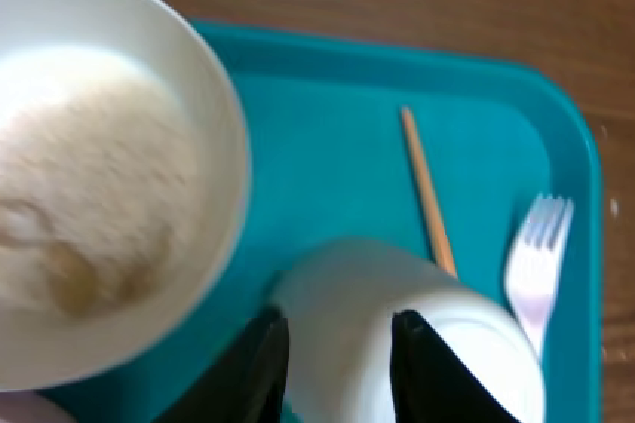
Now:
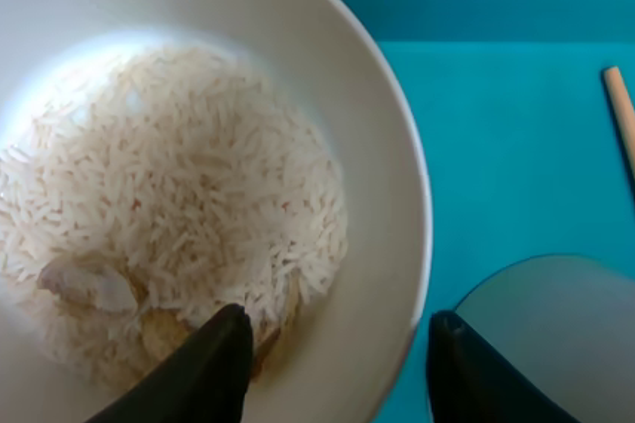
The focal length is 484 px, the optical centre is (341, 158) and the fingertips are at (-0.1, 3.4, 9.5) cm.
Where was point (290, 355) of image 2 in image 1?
[156, 284]
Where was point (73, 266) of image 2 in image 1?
out of view
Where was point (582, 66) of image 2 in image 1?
[383, 105]
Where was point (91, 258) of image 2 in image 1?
[10, 202]
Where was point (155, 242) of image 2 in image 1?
[63, 195]
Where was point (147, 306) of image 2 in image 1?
[52, 239]
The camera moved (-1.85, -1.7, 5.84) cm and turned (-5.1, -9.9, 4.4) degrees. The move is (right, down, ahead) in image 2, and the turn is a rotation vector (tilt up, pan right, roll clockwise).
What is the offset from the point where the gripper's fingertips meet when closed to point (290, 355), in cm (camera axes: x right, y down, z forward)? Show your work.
Same point in image 1: (156, 284)
Lens distortion: small
Without the rotation = (156, 284) rotated by (5.1, 9.9, -4.4) degrees = (257, 244)
Shift in y = 244 - 355 = -111 px
Pixels from centre = 244 - 158 = 86 px
Depth = (focal length × move down - pixels from centre × move ahead) / shift = (484 × (-1.7) - 86 × 5.84) / (-111) = (-822.8 - 502.24) / (-111) = -1325.04 / (-111) = 11.9 cm
Right of the camera = (x - centre x) × depth / focal length = (290 - 341) × 11.9 / 484 = -1.3 cm
Down from the camera = (y - centre y) × depth / focal length = (355 - 158) × 11.9 / 484 = 4.8 cm
Offset = (right, down, depth) - fingertips = (-1.3, 4.8, 11.9) - (-0.1, 3.4, 9.5) = (-1.2, 1.4, 2.4) cm
If I closed now, would that point be between the fingertips? no
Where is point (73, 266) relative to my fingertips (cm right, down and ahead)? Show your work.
Same point in image 1: out of view, so can't triangulate
Depth by eye ≈ 11.7 cm
Right of the camera = (x - centre x) × depth / focal length = (73 - 341) × 11.7 / 484 = -6.5 cm
Down from the camera = (y - centre y) × depth / focal length = (266 - 158) × 11.7 / 484 = 2.6 cm
Offset = (right, down, depth) - fingertips = (-6.5, 2.6, 11.7) - (-0.1, 3.4, 9.5) = (-6.4, -0.8, 2.2) cm
If I closed now, would that point be between the fingertips? no
